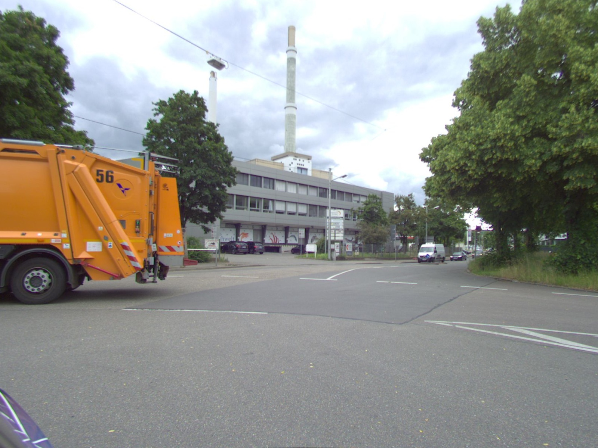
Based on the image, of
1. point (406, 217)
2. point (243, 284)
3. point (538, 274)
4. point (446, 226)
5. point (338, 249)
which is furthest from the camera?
point (446, 226)

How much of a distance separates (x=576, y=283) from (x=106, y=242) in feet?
52.5

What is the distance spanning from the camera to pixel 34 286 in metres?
8.38

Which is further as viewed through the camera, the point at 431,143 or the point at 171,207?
the point at 431,143

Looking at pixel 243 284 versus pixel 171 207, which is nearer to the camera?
pixel 171 207

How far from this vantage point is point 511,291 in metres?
11.9

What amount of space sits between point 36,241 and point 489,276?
63.8 ft

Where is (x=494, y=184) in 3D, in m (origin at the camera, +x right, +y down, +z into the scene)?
(10.11, -1.98, 19.09)

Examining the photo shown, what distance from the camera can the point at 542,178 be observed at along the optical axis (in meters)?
15.1

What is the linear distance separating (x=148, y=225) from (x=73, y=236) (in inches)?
98.5

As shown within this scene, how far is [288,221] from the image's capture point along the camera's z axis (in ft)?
191

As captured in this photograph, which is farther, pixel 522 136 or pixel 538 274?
pixel 538 274

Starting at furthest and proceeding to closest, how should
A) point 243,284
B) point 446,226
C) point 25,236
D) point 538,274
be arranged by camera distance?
point 446,226 > point 538,274 > point 243,284 > point 25,236

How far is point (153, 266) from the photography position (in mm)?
8637

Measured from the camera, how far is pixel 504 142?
14687 mm

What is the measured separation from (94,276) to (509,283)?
1500 cm

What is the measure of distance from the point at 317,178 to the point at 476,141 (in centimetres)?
4835

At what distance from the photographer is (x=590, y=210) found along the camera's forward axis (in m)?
15.4

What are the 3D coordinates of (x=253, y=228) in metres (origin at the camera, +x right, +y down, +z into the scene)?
(-6.94, 0.70, 57.16)

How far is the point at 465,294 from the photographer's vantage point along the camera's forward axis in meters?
10.9

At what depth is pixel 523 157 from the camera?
14.9m

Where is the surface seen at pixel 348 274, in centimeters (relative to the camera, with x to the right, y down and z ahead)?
(243, 239, 1817)

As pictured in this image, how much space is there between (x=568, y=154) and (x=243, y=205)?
43.7 metres
